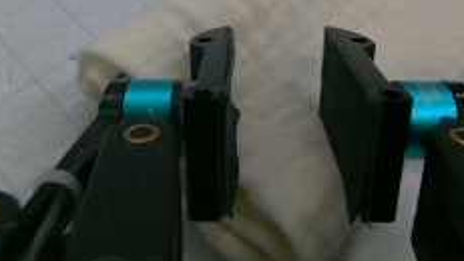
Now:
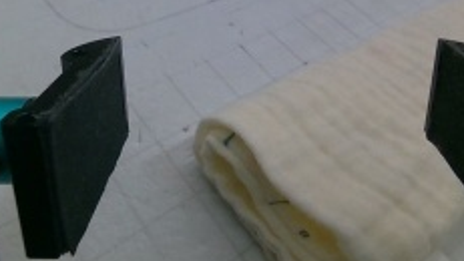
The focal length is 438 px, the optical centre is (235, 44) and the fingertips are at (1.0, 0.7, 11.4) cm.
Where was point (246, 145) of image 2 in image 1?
[134, 79]
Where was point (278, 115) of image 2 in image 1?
[177, 34]
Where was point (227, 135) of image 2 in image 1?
[115, 69]
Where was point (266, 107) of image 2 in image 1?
[164, 24]
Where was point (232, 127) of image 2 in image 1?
[116, 60]
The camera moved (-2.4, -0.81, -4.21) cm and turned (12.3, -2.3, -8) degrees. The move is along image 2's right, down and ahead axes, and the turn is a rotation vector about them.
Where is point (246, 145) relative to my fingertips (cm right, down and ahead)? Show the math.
Match in image 1: (134, 79)
Lens distortion: small
With the camera's turn undone = (134, 79) rotated by (-12.3, 2.3, 8) degrees = (138, 162)
Shift in x = 138 - 246 = -108 px
Pixels from centre = 138 - 235 = -97 px
Depth = (focal length × move right - pixels from centre × move ahead) / shift = (438 × (-2.4) - (-97) × (-4.21)) / (-108) = (-1051.2 - 408.37) / (-108) = -1459.57 / (-108) = 13.5 cm
Right of the camera = (x - centre x) × depth / focal length = (246 - 235) × 13.5 / 438 = 0.3 cm
Down from the camera = (y - centre y) × depth / focal length = (145 - 44) × 13.5 / 438 = 3.1 cm
Offset = (right, down, depth) - fingertips = (0.3, 3.1, 13.5) - (1.0, 0.7, 11.4) = (-0.7, 2.4, 2.1) cm
If I closed now, would that point be between the fingertips? no
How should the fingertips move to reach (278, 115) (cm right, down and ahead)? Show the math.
Match in image 1: (177, 34)
Lens distortion: small
With the camera's turn undone = (177, 34) rotated by (-12.3, 2.3, 8) degrees = (189, 122)
Shift in x = 189 - 278 = -89 px
Pixels from centre = 189 - 235 = -46 px
Depth = (focal length × move right - pixels from centre × move ahead) / shift = (438 × (-2.4) - (-46) × (-4.21)) / (-89) = (-1051.2 - 193.66) / (-89) = -1244.86 / (-89) = 14.0 cm
Right of the camera = (x - centre x) × depth / focal length = (278 - 235) × 14.0 / 438 = 1.4 cm
Down from the camera = (y - centre y) × depth / focal length = (115 - 44) × 14.0 / 438 = 2.3 cm
Offset = (right, down, depth) - fingertips = (1.4, 2.3, 14.0) - (1.0, 0.7, 11.4) = (0.4, 1.6, 2.6) cm
If I closed now, would that point be between the fingertips? no
